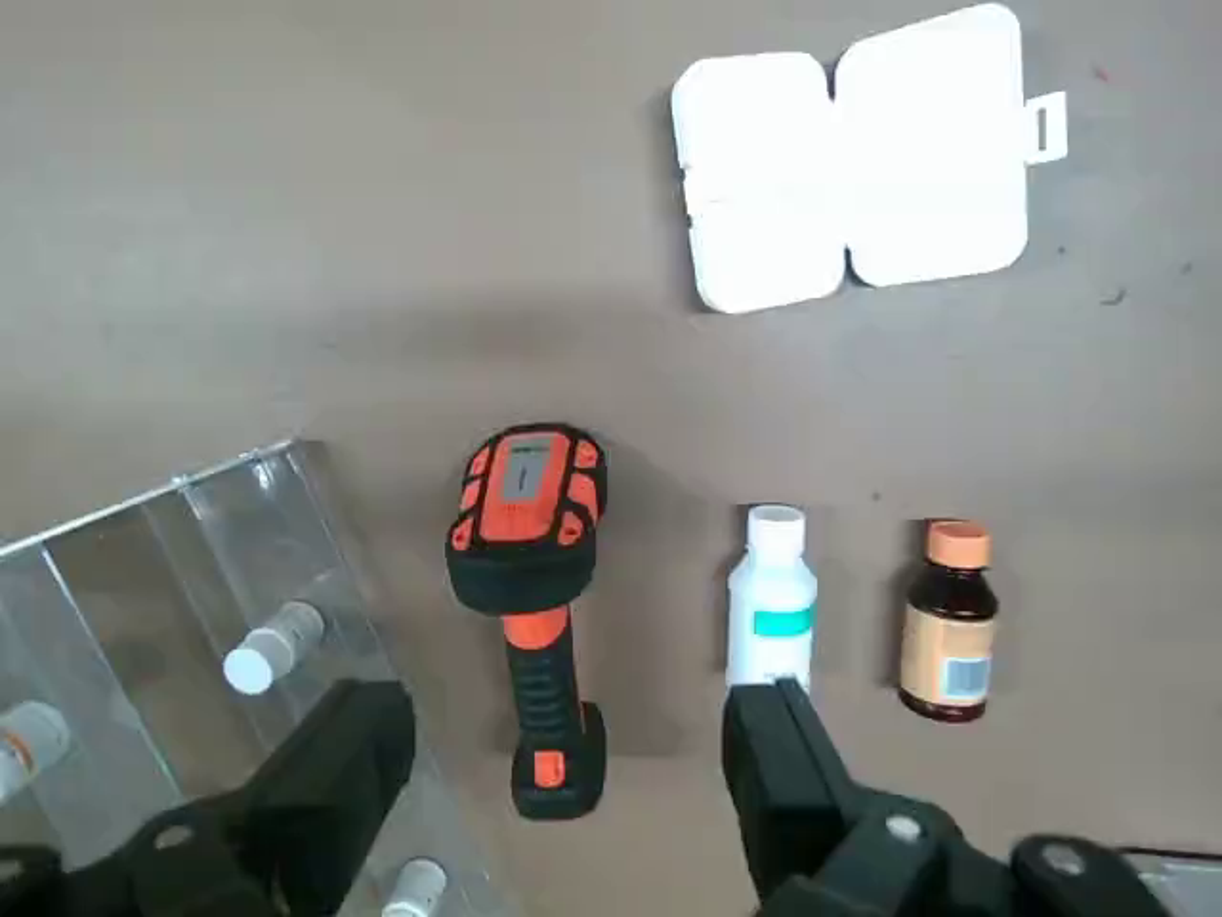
Measured along its longest side, the brown bottle near (951, 602) is about 4.0 inches.
Measured point to point, the white bottle near (774, 587) and the brown bottle near (951, 602) are 3.5 inches apart.
The distance from the camera to the orange-black barcode scanner near (520, 543) is 12.5 inches.
The camera sees the brown bottle near (951, 602) at a depth of 14.6 inches.
